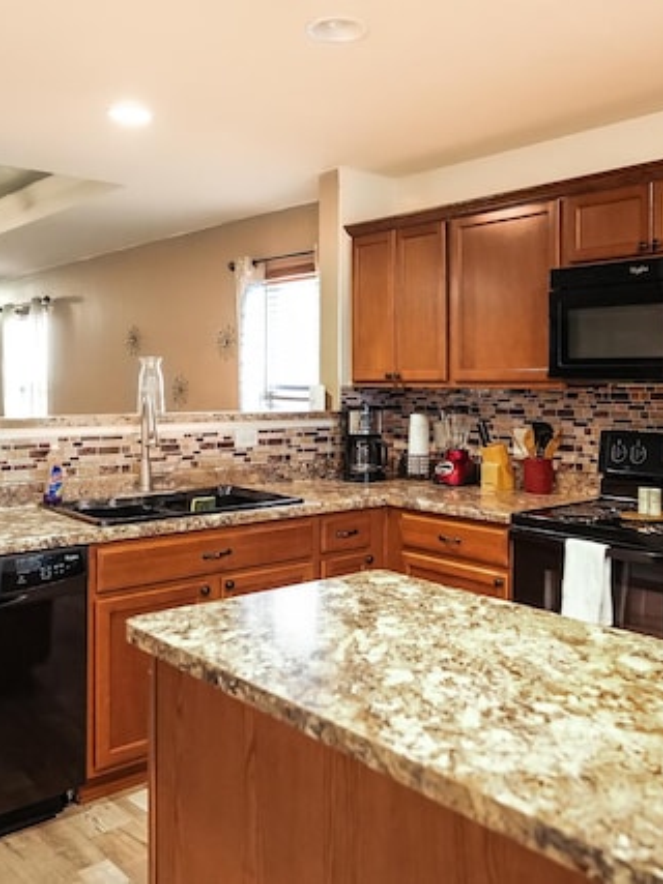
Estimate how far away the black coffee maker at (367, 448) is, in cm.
396.3
